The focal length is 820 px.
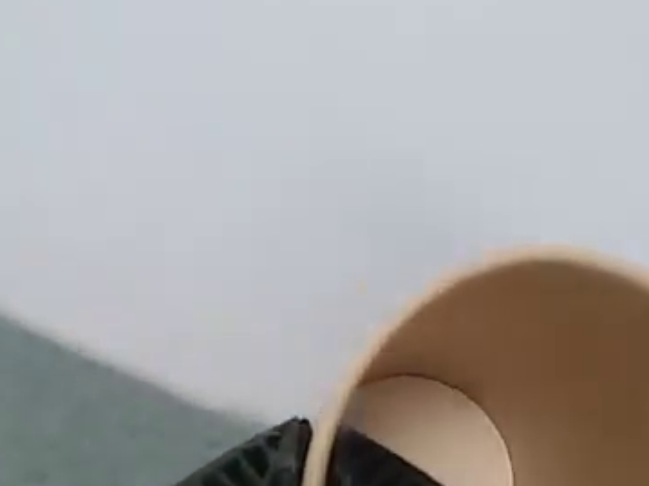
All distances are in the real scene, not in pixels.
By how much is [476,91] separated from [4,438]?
318 mm

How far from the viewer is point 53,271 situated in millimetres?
530

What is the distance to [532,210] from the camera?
1.556 ft

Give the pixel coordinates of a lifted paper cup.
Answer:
[584, 476]

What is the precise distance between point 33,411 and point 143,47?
8.35 inches

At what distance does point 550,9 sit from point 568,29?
1.4 cm

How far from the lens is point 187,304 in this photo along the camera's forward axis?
20.90 inches

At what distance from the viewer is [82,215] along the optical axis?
1.680 feet

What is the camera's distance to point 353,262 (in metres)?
0.503

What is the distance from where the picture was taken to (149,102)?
47.6cm

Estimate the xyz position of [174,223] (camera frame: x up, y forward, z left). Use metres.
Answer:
(0.012, 0.507, 0.091)

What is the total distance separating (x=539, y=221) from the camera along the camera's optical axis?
1.565ft

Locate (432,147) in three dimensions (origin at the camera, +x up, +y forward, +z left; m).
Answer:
(0.054, 0.466, -0.061)

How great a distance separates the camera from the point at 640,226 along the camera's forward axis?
0.470m

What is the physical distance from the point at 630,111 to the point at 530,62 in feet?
0.200
